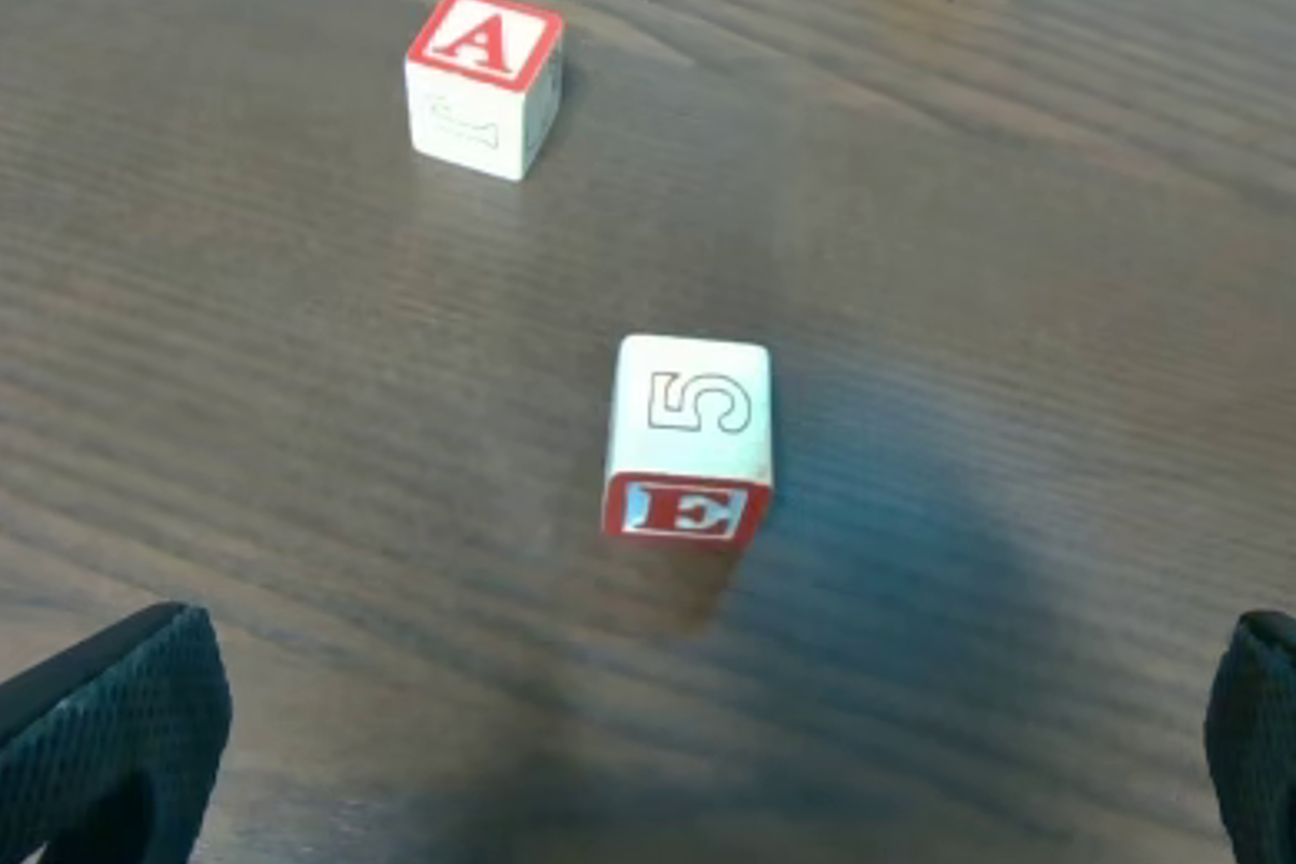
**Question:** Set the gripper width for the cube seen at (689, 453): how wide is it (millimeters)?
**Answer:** 30 mm

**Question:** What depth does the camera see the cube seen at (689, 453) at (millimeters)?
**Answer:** 198 mm

